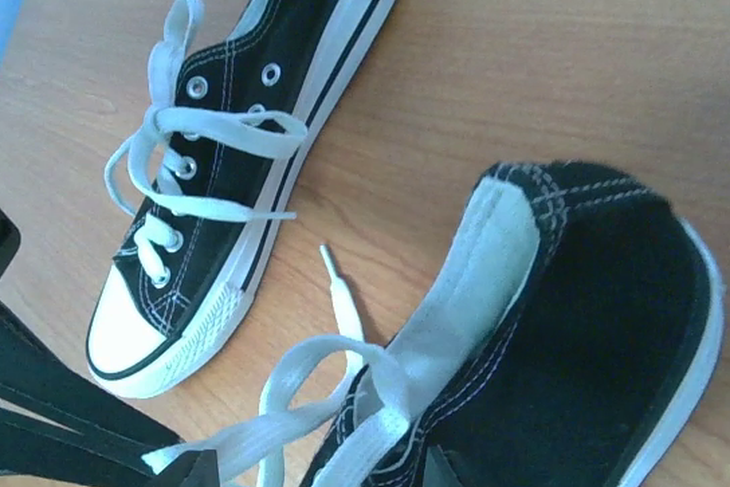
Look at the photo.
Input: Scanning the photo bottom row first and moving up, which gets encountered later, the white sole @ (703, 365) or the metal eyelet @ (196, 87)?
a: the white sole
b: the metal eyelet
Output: b
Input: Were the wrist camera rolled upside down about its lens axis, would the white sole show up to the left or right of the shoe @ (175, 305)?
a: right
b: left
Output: b
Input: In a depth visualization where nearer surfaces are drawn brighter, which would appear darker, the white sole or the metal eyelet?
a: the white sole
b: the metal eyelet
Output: b
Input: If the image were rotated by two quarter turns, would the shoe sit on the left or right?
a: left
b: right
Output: b
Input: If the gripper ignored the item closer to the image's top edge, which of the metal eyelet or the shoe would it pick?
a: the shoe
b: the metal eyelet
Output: a
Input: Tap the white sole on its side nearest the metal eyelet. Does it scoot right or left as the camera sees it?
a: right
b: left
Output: a
